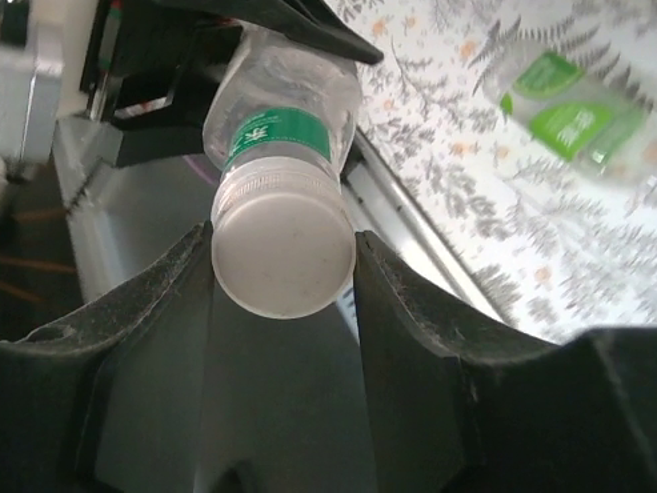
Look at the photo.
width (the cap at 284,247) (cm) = 3.6
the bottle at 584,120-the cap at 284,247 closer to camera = cap
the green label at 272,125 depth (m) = 0.177
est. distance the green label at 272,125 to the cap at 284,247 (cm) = 5.5
